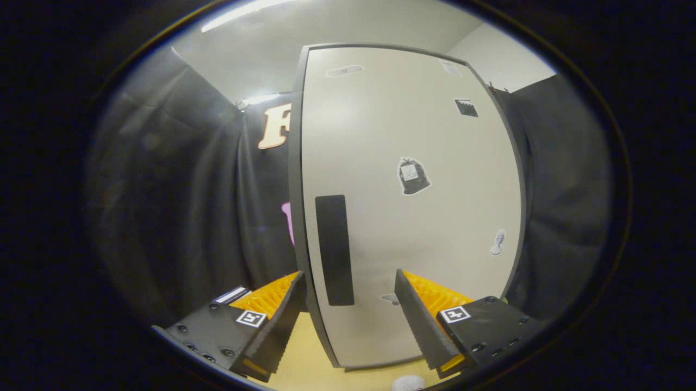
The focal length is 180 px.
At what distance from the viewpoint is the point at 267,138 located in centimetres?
85.9

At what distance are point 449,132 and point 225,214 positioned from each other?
0.928m

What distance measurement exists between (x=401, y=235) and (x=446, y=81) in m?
0.298

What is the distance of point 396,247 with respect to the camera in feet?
0.643

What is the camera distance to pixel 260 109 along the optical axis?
871mm

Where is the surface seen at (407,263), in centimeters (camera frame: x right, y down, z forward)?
(6.6, 8.3, 19.5)

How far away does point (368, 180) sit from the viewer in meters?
0.201

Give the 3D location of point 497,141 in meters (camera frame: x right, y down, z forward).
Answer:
(0.226, -0.109, 0.192)

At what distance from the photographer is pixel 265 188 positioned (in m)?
0.836

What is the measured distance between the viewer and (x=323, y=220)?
20.0cm

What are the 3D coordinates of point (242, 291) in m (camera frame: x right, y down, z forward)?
(-0.361, 0.336, 0.429)

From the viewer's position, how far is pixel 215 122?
1.922 ft

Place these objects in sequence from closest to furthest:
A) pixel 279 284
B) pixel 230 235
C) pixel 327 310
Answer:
pixel 279 284 → pixel 327 310 → pixel 230 235

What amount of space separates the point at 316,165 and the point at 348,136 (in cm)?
5.8

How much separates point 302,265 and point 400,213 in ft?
0.445

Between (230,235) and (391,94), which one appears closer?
(391,94)

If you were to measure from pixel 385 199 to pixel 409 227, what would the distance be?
0.046 m

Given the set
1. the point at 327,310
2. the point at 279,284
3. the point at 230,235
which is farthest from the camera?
the point at 230,235

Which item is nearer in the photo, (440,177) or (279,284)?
(279,284)

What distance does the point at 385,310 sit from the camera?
191 millimetres

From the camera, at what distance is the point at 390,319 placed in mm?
189

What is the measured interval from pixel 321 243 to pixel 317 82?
26.8 centimetres

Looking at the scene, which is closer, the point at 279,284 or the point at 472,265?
the point at 279,284
